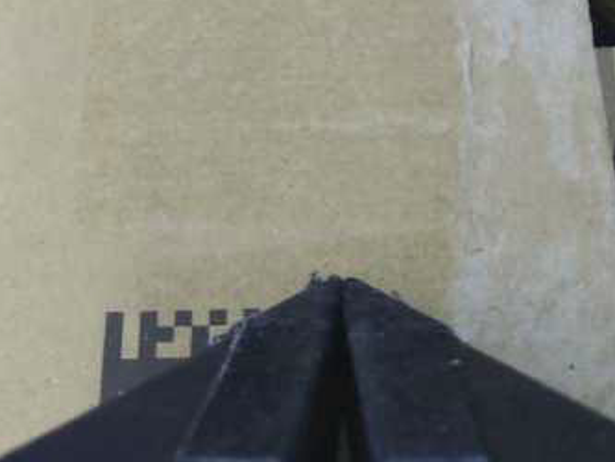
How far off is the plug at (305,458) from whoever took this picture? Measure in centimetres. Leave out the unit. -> no plug in view
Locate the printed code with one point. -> (161,333)
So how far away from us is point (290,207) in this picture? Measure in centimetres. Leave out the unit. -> 17
